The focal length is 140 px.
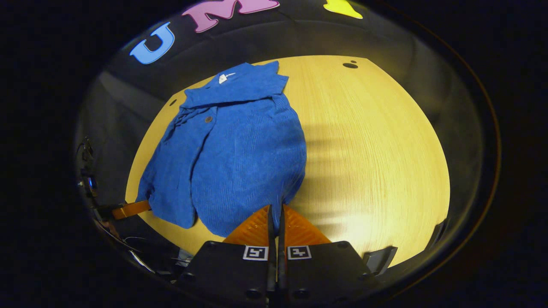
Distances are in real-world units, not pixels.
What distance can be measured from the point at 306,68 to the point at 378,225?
0.493 metres

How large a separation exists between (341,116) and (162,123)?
65.7 cm

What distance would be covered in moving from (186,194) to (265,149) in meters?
0.173

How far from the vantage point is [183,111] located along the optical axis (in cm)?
33.9

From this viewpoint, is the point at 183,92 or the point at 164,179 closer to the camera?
the point at 164,179

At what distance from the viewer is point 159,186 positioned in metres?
0.237

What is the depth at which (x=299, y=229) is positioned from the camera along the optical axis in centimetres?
9.8

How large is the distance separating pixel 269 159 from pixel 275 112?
11.5 centimetres

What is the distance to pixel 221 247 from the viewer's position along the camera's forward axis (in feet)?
0.209

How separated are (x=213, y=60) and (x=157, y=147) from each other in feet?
1.620

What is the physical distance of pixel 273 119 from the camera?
24.4cm

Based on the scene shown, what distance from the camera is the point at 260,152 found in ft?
0.705

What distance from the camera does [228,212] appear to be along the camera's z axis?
174mm

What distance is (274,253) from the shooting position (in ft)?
0.213

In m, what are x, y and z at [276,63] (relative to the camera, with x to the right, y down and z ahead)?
(0.004, -0.374, 0.375)

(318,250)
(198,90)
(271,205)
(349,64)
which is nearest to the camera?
(318,250)

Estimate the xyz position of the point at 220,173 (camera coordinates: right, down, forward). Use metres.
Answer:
(-0.090, 0.029, 0.212)

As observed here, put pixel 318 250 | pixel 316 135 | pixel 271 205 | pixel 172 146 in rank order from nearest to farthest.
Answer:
pixel 318 250
pixel 271 205
pixel 316 135
pixel 172 146

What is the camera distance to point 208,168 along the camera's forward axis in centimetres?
22.3

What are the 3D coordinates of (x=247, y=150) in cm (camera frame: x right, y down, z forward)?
(-4.5, -1.3, 22.2)

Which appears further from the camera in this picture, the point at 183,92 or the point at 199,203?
the point at 183,92

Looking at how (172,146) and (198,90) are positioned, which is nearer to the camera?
(172,146)

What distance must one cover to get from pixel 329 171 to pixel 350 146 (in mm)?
63
